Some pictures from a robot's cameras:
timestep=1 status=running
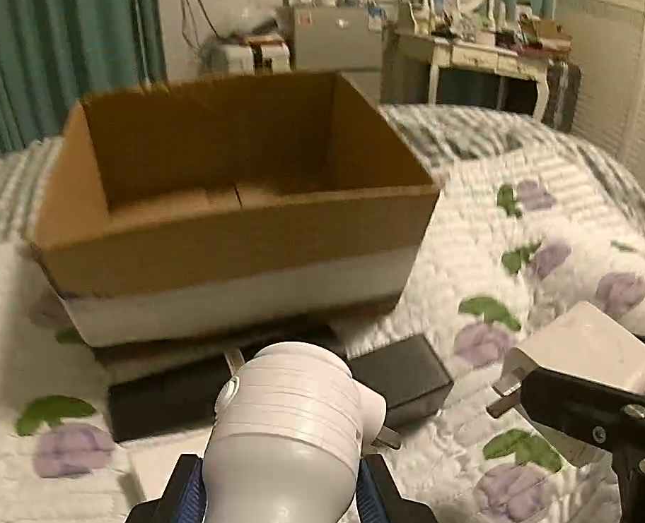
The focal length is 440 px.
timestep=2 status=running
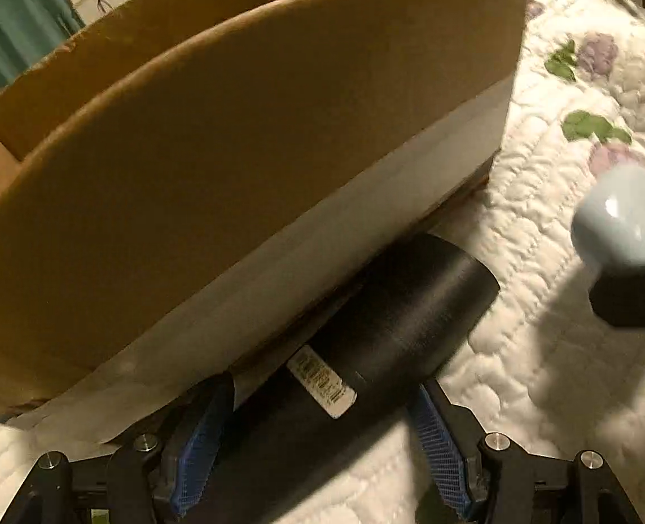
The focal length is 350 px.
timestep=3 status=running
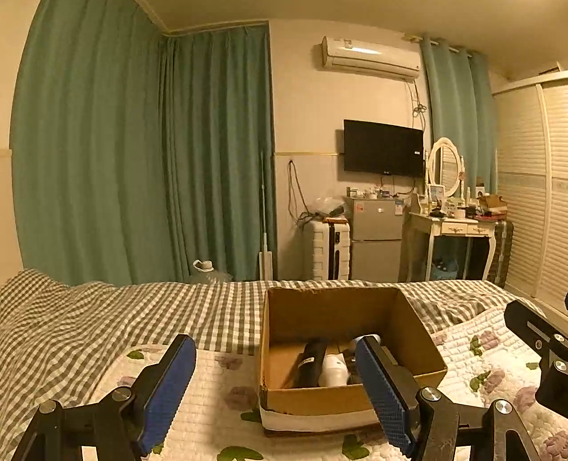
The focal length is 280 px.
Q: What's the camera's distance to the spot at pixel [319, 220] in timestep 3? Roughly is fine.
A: Roughly 194 cm.
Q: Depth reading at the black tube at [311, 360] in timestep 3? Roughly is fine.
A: 34 cm.
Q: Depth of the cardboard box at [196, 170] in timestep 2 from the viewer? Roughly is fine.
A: I'd say 6 cm.
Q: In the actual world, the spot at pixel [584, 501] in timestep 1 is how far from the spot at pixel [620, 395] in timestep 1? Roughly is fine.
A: The distance is about 13 cm.
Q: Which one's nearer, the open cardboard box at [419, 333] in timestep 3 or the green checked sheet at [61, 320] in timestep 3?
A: That's the open cardboard box.
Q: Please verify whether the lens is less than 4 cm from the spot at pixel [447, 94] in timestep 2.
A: No
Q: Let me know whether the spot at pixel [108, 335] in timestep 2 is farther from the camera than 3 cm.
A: Yes
